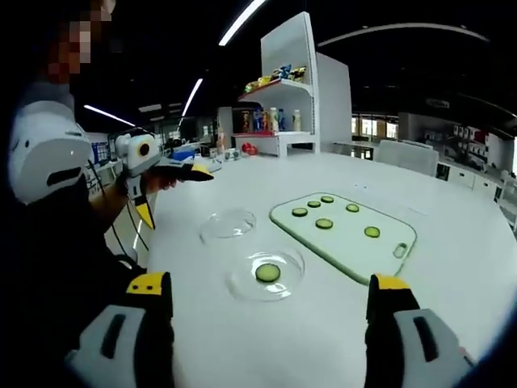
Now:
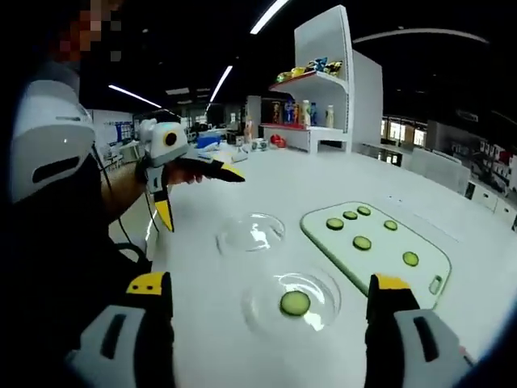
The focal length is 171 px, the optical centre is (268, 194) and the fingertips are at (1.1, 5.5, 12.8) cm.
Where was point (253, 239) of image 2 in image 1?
[228, 230]
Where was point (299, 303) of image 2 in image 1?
[271, 272]
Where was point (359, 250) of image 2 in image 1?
[321, 229]
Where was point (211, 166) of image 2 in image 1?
[182, 170]
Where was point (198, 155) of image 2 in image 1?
[170, 162]
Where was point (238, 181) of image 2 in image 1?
[208, 179]
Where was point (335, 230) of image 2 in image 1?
[300, 217]
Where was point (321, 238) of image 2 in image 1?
[287, 223]
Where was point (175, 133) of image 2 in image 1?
[148, 144]
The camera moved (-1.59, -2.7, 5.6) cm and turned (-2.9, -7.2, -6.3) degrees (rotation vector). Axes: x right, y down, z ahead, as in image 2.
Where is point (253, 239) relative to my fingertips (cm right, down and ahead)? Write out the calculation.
Match in image 1: (228, 230)
Lens distortion: small
With the camera's turn undone = (228, 230) rotated by (2.9, 7.2, 6.3) degrees = (247, 217)
Disparity in y = 217 - 239 = -22 px
Pixels from centre = 217 - 194 = 23 px
Depth = (focal length * move down - pixels from centre * move ahead) / disparity = (171 * (-2.7) - 23 * 5.6) / (-22) = (-461.7 - 128.8) / (-22) = -590.5 / (-22) = 26.8 cm
Right of the camera ~ -2.4 cm
Down from the camera ~ 7.3 cm
Offset = (right, down, depth) - fingertips = (-2.4, 7.3, 26.8) - (1.1, 5.5, 12.8) = (-3.5, 1.8, 14.0) cm
Is that point where the fingertips would close? no
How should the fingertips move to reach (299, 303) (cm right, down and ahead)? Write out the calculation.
Match in image 1: (271, 272)
Lens distortion: too large to triangulate
Depth by eye ~ 15.7 cm
Right of the camera ~ 3.4 cm
Down from the camera ~ 11.9 cm
Offset = (right, down, depth) - fingertips = (3.4, 11.9, 15.7) - (1.1, 5.5, 12.8) = (2.3, 6.4, 2.9) cm
Is that point where the fingertips would close? no
